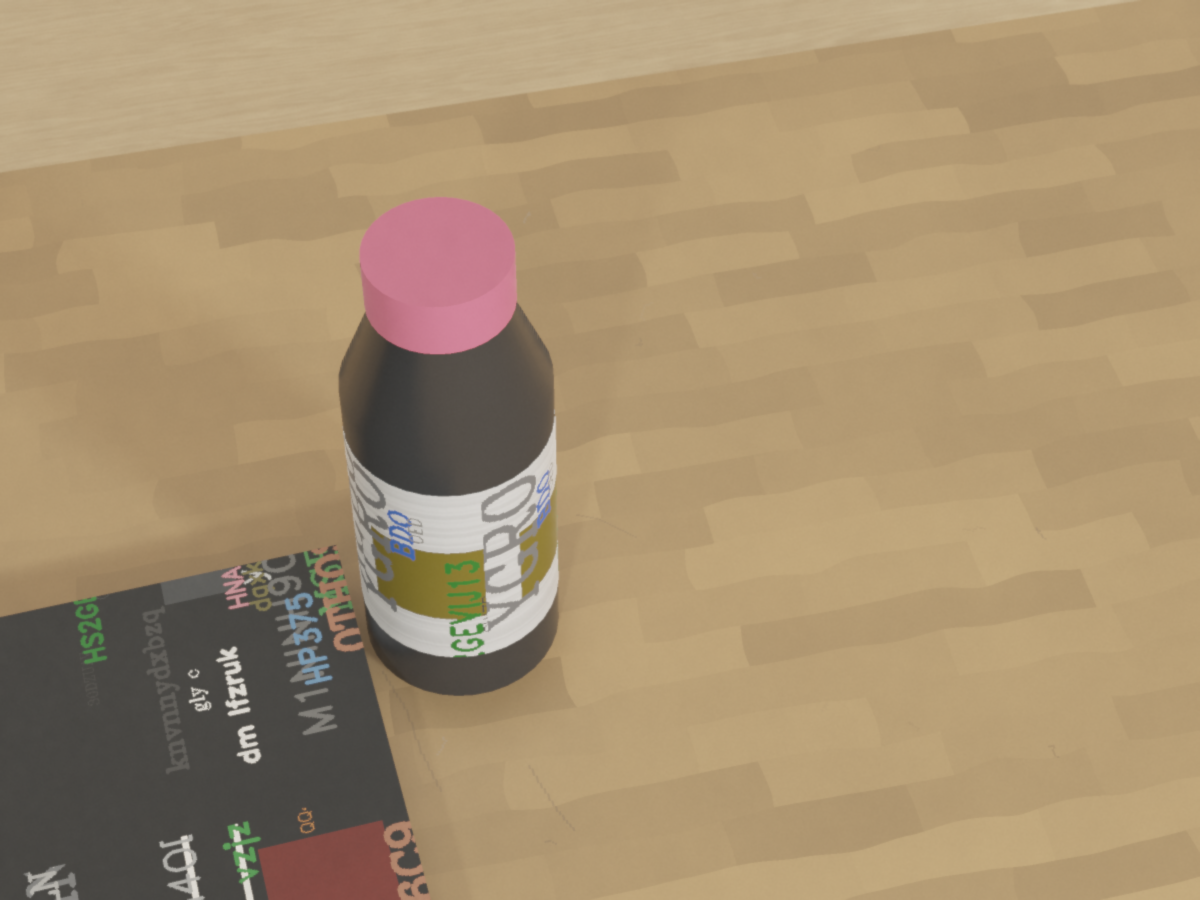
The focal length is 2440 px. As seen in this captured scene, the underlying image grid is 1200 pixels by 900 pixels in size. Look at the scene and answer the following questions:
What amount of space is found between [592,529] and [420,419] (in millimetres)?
105

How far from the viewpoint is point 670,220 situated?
2.112ft

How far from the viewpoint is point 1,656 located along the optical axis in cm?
53.9

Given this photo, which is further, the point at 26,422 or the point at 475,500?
the point at 26,422

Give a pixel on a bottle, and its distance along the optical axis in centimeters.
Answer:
(451, 452), 48.2 centimeters

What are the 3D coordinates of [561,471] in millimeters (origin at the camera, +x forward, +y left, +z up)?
(588, 9, -5)

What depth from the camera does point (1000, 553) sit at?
1.875ft

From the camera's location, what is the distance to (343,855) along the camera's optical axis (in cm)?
50.7

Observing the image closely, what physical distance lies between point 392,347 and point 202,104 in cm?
140.3

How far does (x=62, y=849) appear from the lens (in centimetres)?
50.8

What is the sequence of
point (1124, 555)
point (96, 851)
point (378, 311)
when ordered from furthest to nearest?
point (1124, 555) > point (96, 851) > point (378, 311)

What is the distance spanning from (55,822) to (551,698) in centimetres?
11.1

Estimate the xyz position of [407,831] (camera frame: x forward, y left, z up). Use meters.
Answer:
(0.510, 0.040, -0.080)

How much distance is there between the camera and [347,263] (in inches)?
24.93

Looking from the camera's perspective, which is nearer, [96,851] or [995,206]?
[96,851]

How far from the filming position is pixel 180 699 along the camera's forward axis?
0.532 meters

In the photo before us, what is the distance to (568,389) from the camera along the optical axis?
60.5 centimetres
